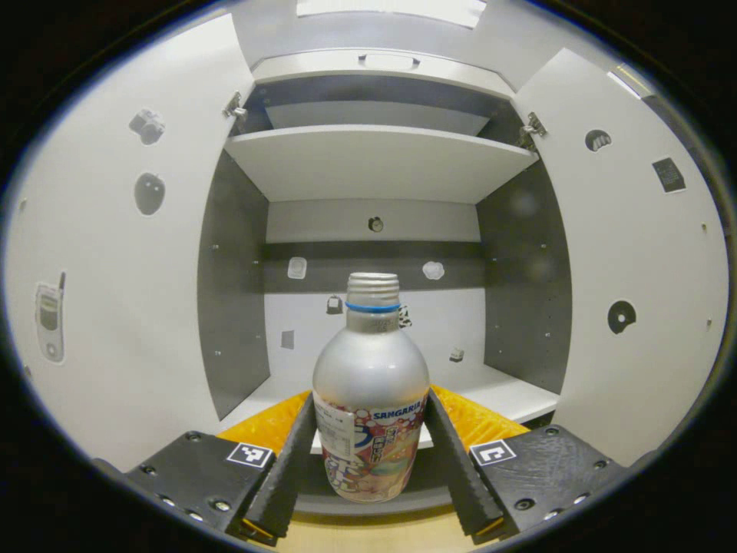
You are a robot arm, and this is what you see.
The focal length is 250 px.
I'd like the distance from the camera to the spot at (345, 208). 19.4 inches.
Distance of the spot at (278, 220) from the lens? 18.9 inches.
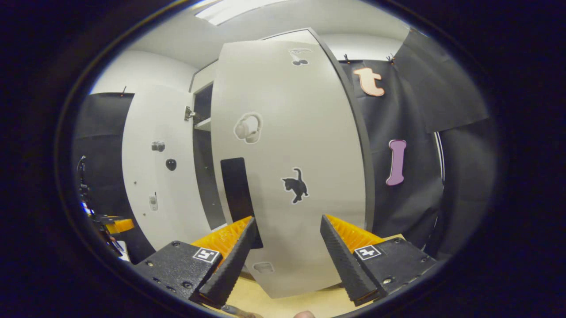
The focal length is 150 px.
I'd like the distance from the camera to the spot at (353, 247). 3.0 inches.
Distance of the spot at (342, 113) from the lens? 10.4 inches.
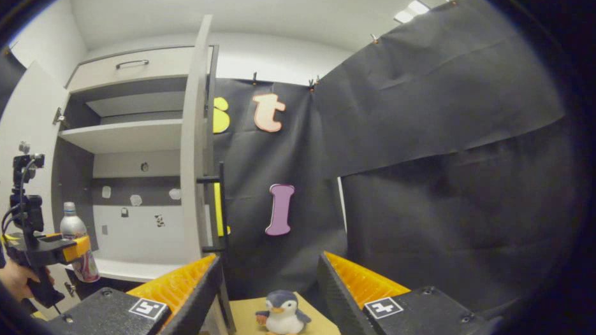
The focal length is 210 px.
I'd like the distance from the camera to the spot at (414, 164). 30.4 inches.
Distance of the spot at (434, 177) from the lens? 27.4 inches.
